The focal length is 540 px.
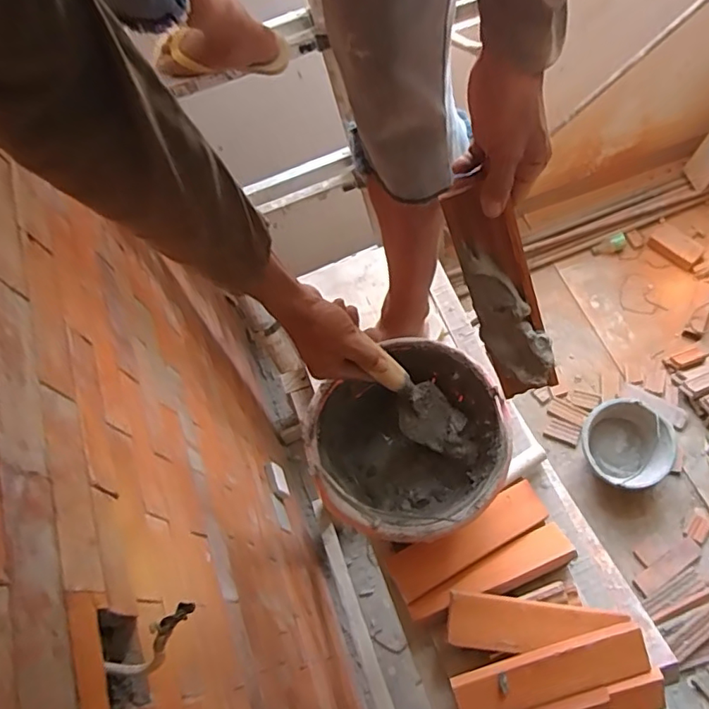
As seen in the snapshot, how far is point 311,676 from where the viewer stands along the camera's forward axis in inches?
44.50

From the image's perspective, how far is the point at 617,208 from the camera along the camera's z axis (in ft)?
7.017

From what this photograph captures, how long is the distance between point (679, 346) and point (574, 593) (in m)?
1.520

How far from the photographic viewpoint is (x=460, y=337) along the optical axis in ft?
2.871

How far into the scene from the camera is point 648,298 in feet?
6.385

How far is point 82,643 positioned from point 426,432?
421mm

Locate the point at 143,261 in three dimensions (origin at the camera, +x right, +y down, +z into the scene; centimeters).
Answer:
(-43.9, -19.1, 123.6)

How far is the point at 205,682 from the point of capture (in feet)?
2.290

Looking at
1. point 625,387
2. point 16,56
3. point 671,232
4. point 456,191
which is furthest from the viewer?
point 671,232

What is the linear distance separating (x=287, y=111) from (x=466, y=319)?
2.874 ft

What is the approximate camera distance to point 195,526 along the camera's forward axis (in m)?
0.894

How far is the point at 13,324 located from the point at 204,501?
0.451 metres

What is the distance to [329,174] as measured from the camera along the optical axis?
4.374 feet

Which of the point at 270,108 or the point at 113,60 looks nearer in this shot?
the point at 113,60

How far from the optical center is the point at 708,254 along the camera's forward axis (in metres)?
1.989

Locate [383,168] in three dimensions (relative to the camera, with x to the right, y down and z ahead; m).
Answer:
(0.034, -0.192, 0.575)

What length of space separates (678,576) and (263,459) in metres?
1.261

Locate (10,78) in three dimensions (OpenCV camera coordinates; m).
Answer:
(-0.179, -0.145, 0.325)

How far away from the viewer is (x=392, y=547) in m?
0.686

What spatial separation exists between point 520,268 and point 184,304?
42.78 inches

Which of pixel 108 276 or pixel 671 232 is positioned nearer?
pixel 108 276

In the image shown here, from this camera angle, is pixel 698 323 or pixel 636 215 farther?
pixel 636 215

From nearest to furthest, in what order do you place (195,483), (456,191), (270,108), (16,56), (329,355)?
1. (16,56)
2. (456,191)
3. (329,355)
4. (195,483)
5. (270,108)
